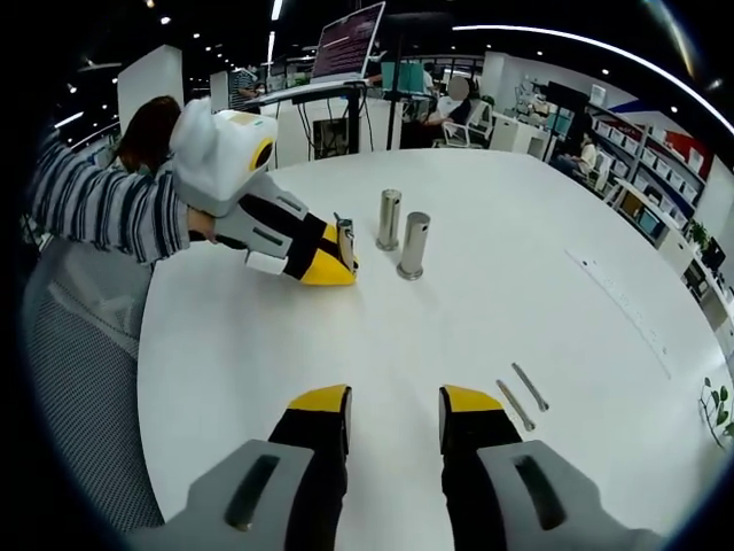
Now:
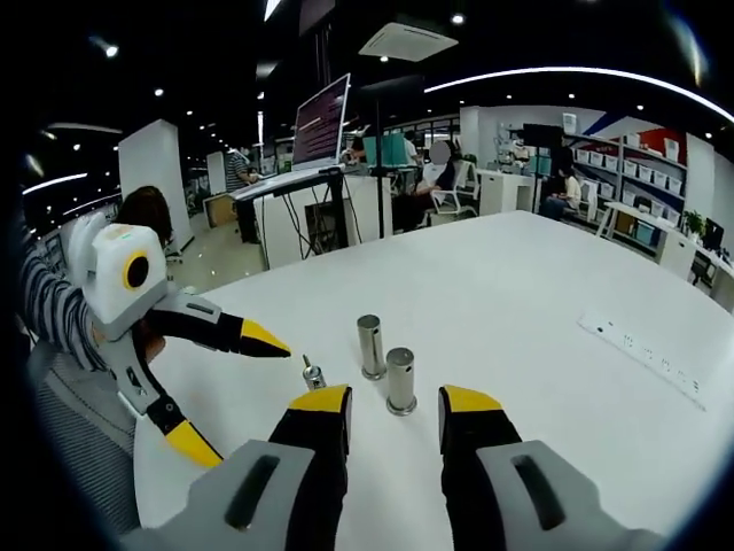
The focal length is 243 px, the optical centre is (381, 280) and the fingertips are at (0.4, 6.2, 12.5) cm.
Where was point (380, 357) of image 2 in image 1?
[395, 230]
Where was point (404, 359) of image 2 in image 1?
[422, 219]
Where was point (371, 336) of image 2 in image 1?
[391, 207]
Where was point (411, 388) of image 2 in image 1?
[421, 254]
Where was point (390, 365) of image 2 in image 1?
[407, 227]
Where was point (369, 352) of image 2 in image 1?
[387, 225]
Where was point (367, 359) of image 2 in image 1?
[383, 231]
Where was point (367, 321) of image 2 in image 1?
[391, 192]
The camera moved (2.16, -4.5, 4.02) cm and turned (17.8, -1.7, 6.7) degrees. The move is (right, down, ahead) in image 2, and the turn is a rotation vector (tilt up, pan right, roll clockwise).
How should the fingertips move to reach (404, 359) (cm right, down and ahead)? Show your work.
Same point in image 1: (422, 219)
Lens distortion: too large to triangulate
Depth by eye ≈ 15.8 cm
Right of the camera ≈ 1.5 cm
Down from the camera ≈ 5.3 cm
Offset = (right, down, depth) - fingertips = (1.5, 5.3, 15.8) - (0.4, 6.2, 12.5) = (1.1, -0.9, 3.3) cm
Would closing now pinch that exact spot? no
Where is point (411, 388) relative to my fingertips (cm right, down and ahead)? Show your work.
Same point in image 1: (421, 254)
Lens distortion: too large to triangulate
Depth by eye ≈ 17.2 cm
Right of the camera ≈ 2.3 cm
Down from the camera ≈ 8.2 cm
Offset = (right, down, depth) - fingertips = (2.3, 8.2, 17.2) - (0.4, 6.2, 12.5) = (1.9, 2.0, 4.7) cm
Would closing now pinch that exact spot? no
